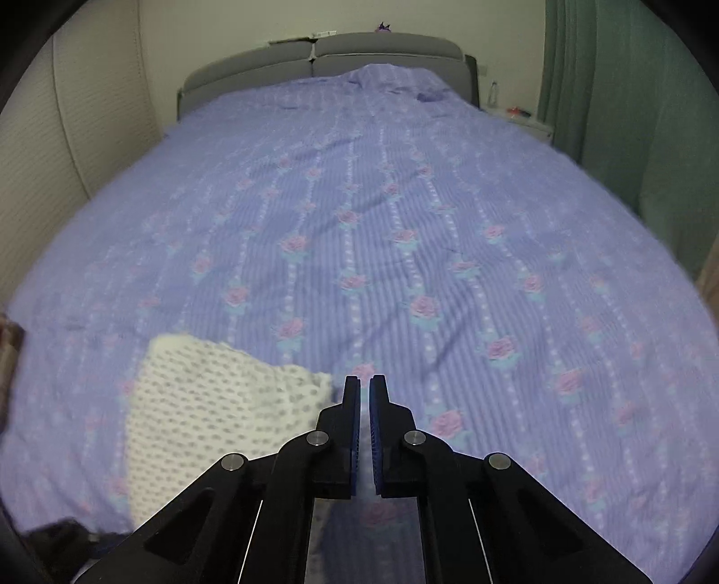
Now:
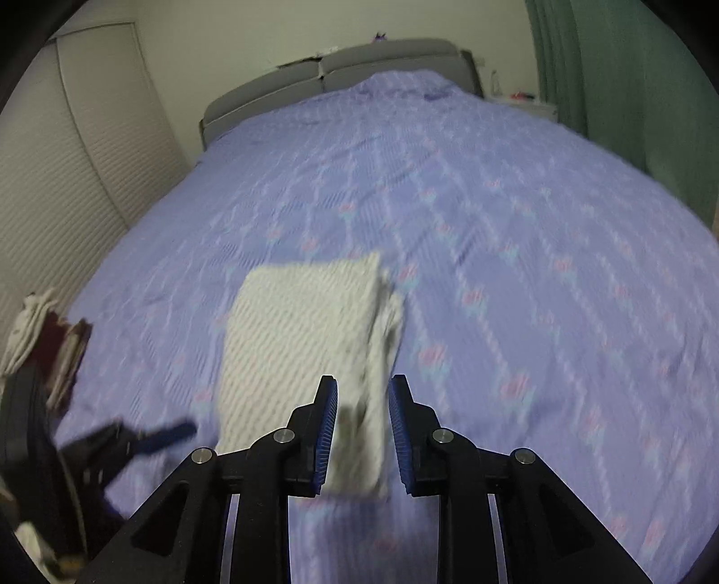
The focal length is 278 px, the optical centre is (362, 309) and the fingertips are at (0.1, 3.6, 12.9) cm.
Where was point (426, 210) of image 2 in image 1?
[403, 265]
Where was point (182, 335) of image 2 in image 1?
[93, 390]
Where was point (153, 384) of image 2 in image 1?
[71, 442]
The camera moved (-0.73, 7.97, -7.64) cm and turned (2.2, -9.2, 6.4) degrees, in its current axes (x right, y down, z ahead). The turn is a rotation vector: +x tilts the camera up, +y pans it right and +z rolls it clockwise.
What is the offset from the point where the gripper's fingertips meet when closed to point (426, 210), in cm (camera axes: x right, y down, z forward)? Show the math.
In image 1: (403, 265)
Lens distortion: too large to triangulate
Estimated depth ~ 30.0 cm
Right of the camera ~ 7.3 cm
Down from the camera ~ -11.4 cm
From the fingertips = (right, down, depth) - fingertips = (7.3, -11.4, 30.0) - (0.1, 3.6, 12.9) = (7.2, -15.0, 17.1) cm
Between the fingers? no
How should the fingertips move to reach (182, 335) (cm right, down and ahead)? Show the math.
In image 1: (93, 390)
Lens distortion: too large to triangulate
Estimated depth ~ 26.2 cm
Right of the camera ~ -20.2 cm
Down from the camera ~ 3.0 cm
From the fingertips = (right, down, depth) - fingertips = (-20.2, 3.0, 26.2) - (0.1, 3.6, 12.9) = (-20.3, -0.6, 13.3) cm
Between the fingers? no
